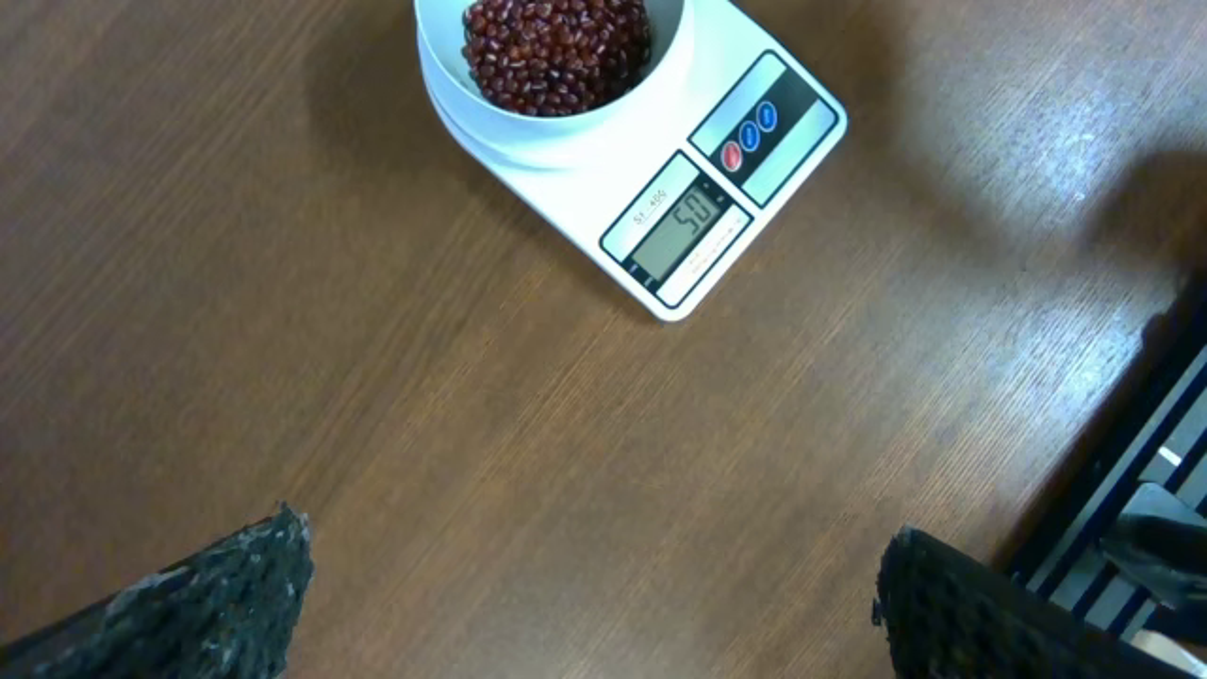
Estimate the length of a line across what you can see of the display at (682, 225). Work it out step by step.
Real size: about 5.2 cm
Edges: (646, 268), (709, 196)
Size in the image = sqrt((709 - 646)^2 + (268 - 196)^2) = 96 px
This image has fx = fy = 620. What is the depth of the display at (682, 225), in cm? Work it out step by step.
Depth = focal length * real size / size in the image = 620 * 5.2 / 96 = 33.6 cm
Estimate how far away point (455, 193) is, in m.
0.35
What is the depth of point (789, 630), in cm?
33.8
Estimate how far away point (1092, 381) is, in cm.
34.2
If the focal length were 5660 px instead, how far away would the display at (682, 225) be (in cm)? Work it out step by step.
Depth = focal length * real size / size in the image = 5660 * 5.2 / 96 = 306.6 cm
